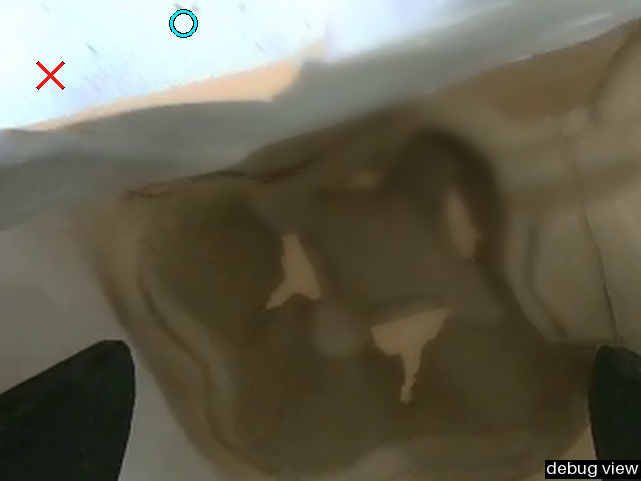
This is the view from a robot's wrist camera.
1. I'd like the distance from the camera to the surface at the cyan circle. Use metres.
0.345
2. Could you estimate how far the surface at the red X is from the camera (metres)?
0.353
